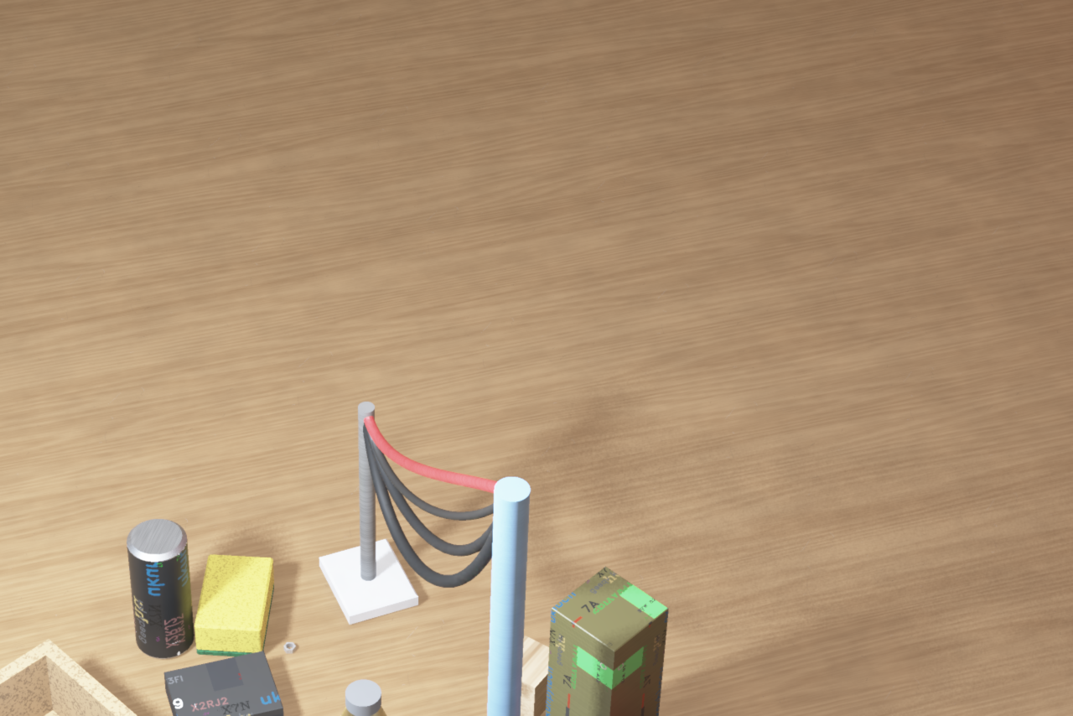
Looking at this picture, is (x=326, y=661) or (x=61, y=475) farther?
(x=61, y=475)

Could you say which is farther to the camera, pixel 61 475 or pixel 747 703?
pixel 61 475

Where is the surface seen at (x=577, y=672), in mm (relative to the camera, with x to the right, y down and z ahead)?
(35, 265, 2267)

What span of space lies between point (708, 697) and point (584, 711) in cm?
18.3

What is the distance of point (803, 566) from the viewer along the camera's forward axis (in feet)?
8.401

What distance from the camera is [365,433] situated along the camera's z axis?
238.0cm

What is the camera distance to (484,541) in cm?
212.3

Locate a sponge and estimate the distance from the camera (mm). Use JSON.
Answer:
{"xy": [234, 605], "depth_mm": 2444}

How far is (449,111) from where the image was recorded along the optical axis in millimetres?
3094

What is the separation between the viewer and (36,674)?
7.701ft

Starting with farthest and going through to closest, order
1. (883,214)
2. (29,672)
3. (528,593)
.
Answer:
(883,214), (528,593), (29,672)

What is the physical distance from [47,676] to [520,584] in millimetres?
508

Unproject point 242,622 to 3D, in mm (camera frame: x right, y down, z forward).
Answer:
(-266, 239, 2429)

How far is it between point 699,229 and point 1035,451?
47.1 centimetres

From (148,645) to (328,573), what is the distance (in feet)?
0.609

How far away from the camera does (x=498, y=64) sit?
3168 millimetres

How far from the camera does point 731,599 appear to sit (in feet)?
8.282

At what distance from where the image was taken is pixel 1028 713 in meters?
2.430
